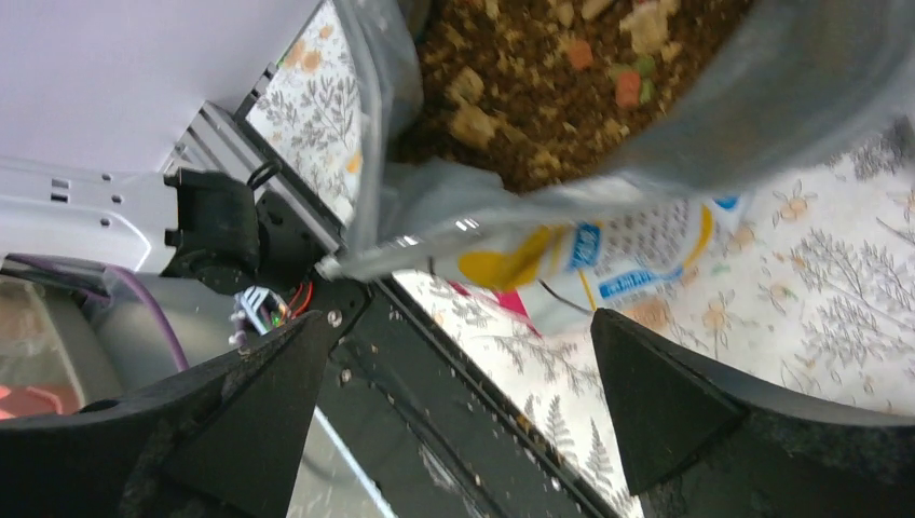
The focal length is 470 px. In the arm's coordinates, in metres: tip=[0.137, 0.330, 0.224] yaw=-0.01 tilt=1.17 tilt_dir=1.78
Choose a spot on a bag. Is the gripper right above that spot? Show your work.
Bag: pixel (805, 81)
Where the gripper would land: (600, 354)
Gap right in the image ≈ 0.107 m
Gap up in the image ≈ 0.073 m
Image right, in the arm's axes = (cos(yaw), sin(yaw)) = (cos(-0.01), sin(-0.01)) = (1.000, -0.010)
Image up, in the arm's axes = (-sin(yaw), cos(yaw)) = (0.010, 1.000)
Move = gap right * image right + gap up * image up = 0.107 * (1.000, -0.010) + 0.073 * (0.010, 1.000) = (0.108, 0.072) m
Goal = tip + move = (0.137, 0.330) + (0.108, 0.072) = (0.245, 0.402) m
Length of the move = sqrt(0.108^2 + 0.072^2) = 0.130 m
Lined up (within 0.02 m)? 0.130 >= 0.02, so no
